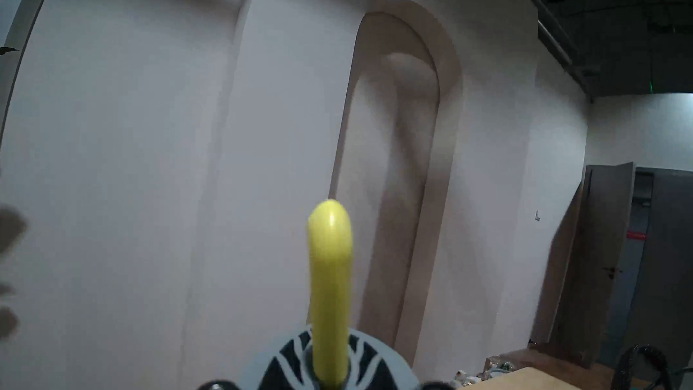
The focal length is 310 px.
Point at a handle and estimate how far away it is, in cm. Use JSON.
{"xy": [328, 226], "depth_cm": 7.5}
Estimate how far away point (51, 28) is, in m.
0.90
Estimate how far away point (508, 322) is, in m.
2.90
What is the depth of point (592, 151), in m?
3.34
